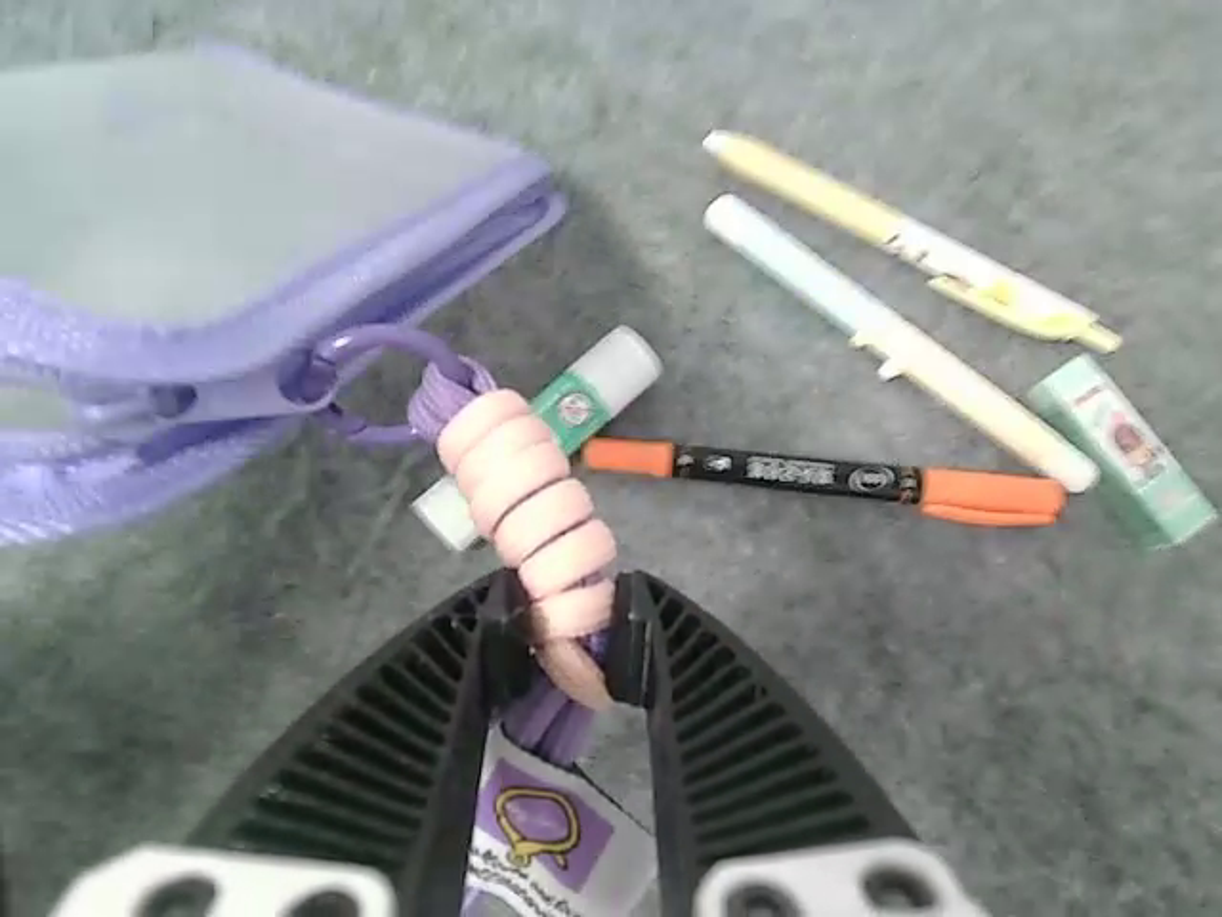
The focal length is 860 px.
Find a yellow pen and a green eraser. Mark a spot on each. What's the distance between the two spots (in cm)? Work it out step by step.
Yellow pen: pixel (969, 277), depth ≈ 27.3 cm
Green eraser: pixel (1148, 488), depth ≈ 25.0 cm
Difference across the image ≈ 7.8 cm
Depth difference = 27.3 − 25.0 = 2.3 cm
Total distance = √(difference across the image² + depth difference²) = √(7.8² + 2.3²) = 8.1 cm
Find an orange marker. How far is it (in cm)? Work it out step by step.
Location: (974, 497)
Edges: (586, 461), (1063, 506)
Apparent size = √((1063 − 586)² + (506 − 461)²) = 479 px
Real size ≈ 14.0 cm
Depth = focal length × real size / apparent size = 860 × 14.0 / 479 = 25.1 cm
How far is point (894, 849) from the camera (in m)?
0.08
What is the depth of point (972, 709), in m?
0.24
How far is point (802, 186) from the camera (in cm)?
28.7
